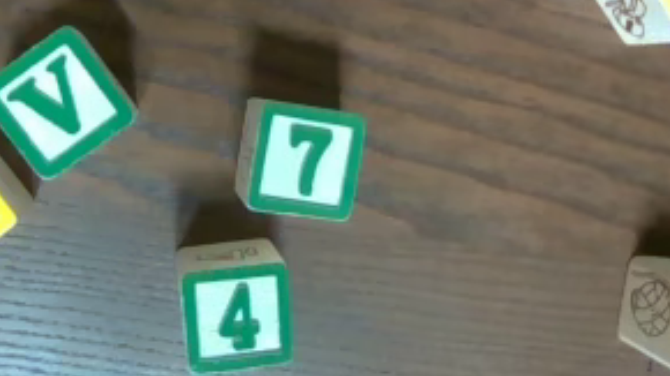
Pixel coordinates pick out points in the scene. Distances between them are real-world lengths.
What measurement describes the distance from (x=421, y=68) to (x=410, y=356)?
96 millimetres

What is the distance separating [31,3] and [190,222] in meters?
0.08

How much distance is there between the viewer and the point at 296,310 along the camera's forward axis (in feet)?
0.80

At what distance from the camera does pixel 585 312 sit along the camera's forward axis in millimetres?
270

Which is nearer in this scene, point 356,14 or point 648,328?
point 356,14

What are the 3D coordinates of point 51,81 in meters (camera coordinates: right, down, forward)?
(-0.073, -0.027, 0.187)

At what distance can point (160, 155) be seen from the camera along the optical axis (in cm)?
22.6

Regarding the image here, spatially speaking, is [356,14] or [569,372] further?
[569,372]

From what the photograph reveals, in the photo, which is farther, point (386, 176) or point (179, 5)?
point (386, 176)

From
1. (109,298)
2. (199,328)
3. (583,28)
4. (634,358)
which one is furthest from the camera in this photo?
(634,358)

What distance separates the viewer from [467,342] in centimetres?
26.1

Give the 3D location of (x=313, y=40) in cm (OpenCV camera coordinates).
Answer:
(-0.7, -4.6, 23.3)

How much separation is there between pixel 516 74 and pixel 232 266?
11.3 centimetres

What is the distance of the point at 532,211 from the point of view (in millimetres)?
259

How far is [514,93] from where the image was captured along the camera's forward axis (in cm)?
25.1

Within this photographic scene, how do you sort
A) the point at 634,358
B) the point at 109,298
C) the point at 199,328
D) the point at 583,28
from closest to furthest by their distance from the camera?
the point at 199,328, the point at 109,298, the point at 583,28, the point at 634,358

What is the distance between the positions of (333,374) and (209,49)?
11.3 cm

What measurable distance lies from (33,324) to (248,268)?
74 millimetres

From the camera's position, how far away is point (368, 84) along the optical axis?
239 mm

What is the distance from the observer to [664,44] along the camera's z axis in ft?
0.86

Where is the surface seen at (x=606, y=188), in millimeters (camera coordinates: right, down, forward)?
(91, 0, 265)

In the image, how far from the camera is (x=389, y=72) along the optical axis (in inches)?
9.45

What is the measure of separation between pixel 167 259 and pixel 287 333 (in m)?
0.05
